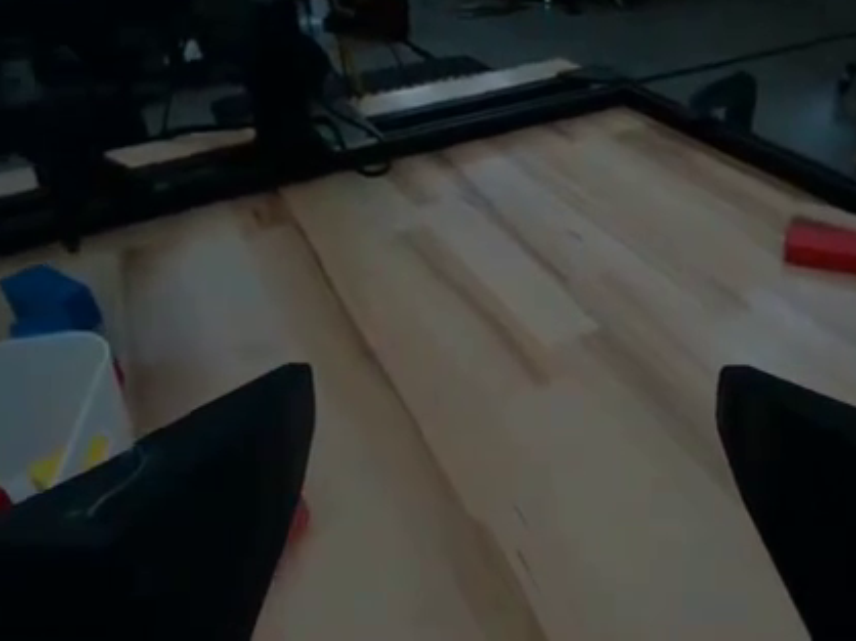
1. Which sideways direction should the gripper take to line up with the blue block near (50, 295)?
left
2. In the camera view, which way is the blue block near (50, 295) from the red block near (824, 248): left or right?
left
